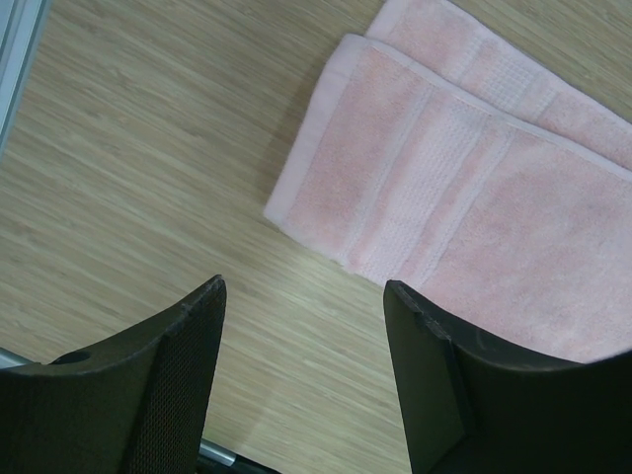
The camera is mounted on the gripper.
Measured against the claw, the salmon-pink terry towel at x=418, y=185 lies right.
In the gripper's forward direction, the gap from the tips to the salmon-pink terry towel at x=418, y=185 measures 13 cm.
